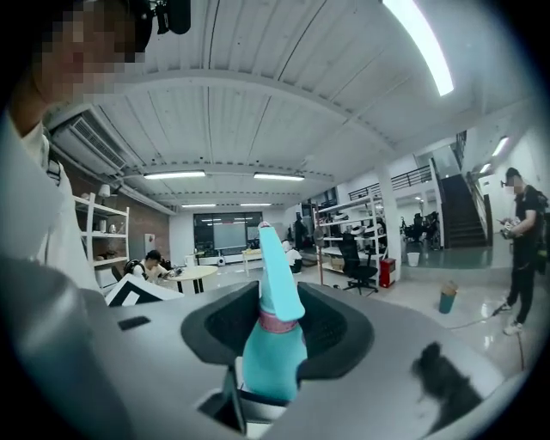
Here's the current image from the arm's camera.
Which of the surface at (274, 177) and the surface at (329, 186) is at the front, depth-wise?
the surface at (274, 177)
Determine whether the surface at (332, 176) or the surface at (174, 158) is closer to the camera.
the surface at (174, 158)
What is the depth value of the surface at (242, 143)?
about 2.16 meters
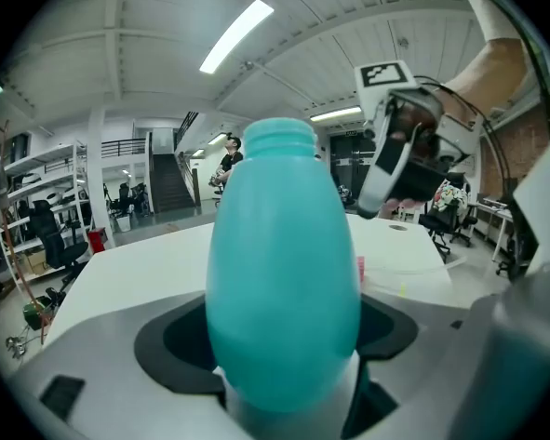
Which of the surface at (243, 126) and the surface at (282, 218) is at the front, depth-wise?
the surface at (282, 218)
Determine whether the surface at (210, 109) or the surface at (226, 212) is closer to the camera.
the surface at (226, 212)
What is the depth value of the surface at (208, 231)?
about 0.41 meters
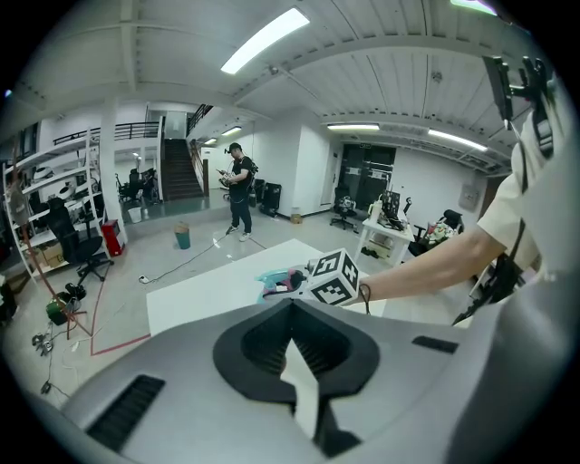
Which of the surface at (354, 120) and the surface at (343, 289) is at the front, depth-wise?
the surface at (343, 289)
Determine whether the surface at (369, 114) or the surface at (286, 283) is closer to the camera.
the surface at (286, 283)
What is the depth value of the surface at (341, 259)?
about 0.22 meters
